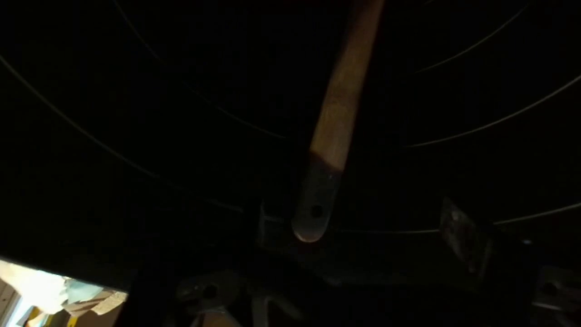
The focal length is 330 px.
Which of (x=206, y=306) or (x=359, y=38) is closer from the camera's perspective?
(x=206, y=306)

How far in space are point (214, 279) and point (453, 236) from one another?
105 mm

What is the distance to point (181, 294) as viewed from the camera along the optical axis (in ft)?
0.313

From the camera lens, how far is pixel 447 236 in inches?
6.14

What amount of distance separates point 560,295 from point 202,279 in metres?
0.120

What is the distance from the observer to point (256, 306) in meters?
0.096

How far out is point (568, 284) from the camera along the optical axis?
4.34 inches

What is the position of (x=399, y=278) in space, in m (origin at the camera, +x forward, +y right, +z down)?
(0.164, 0.053, 0.056)

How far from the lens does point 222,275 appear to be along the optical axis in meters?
0.111

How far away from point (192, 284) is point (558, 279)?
0.121 m

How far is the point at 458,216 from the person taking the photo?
0.144 meters

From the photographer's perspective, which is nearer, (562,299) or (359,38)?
(562,299)

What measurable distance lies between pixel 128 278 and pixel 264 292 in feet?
0.238

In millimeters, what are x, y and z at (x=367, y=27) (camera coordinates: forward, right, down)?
(159, 36, -66)

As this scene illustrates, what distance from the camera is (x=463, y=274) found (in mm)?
159

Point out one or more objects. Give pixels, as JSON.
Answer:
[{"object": "wooden spoon", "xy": [341, 105]}]

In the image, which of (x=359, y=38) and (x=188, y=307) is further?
(x=359, y=38)

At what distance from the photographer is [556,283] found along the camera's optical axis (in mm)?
112
